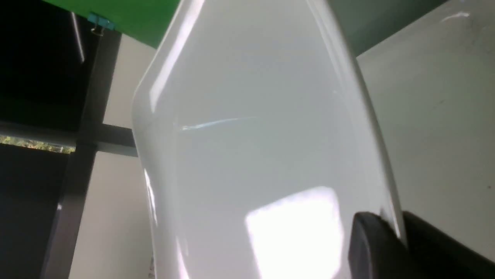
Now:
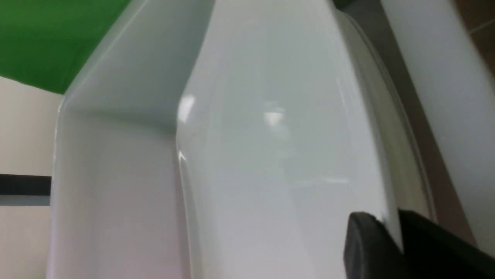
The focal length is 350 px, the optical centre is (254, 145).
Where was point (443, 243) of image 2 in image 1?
on the gripper
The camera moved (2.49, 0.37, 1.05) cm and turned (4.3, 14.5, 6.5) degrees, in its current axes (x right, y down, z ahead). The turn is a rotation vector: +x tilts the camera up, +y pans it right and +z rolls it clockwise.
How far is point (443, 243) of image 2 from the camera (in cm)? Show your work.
In image 1: it moves with the camera, so can't triangulate
Depth ≈ 8.7 cm
